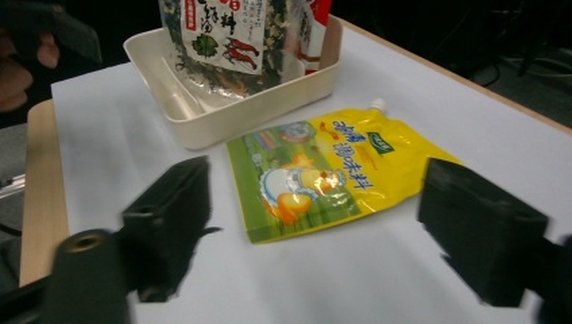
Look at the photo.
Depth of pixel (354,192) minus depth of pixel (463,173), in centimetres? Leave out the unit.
18.0
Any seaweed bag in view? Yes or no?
yes
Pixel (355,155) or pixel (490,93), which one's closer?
pixel (355,155)
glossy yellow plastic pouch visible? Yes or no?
yes
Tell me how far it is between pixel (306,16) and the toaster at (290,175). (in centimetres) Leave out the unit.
not found
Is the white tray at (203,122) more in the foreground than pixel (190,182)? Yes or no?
no
